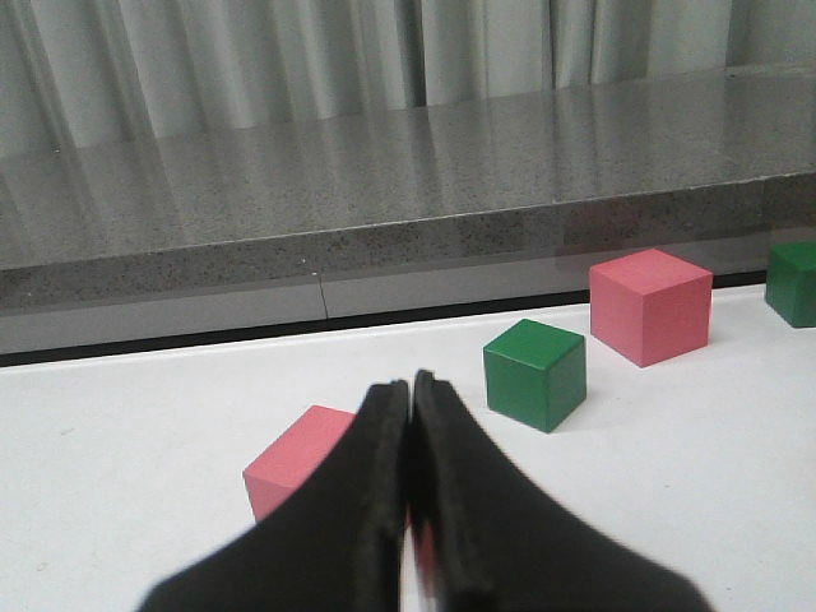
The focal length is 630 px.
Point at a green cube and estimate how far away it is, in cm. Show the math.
Pixel: (537, 360)
Edges: (483, 359), (585, 390)
Apparent size = sqrt((585 - 483)**2 + (390 - 359)**2) = 107 px
Actual size ~ 7.2 cm
Distance = focal length * actual size / apparent size = 630 * 7.2 / 107 = 42.4 cm
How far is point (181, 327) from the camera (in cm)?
56.3
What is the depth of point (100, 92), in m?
1.07
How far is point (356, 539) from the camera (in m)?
0.06
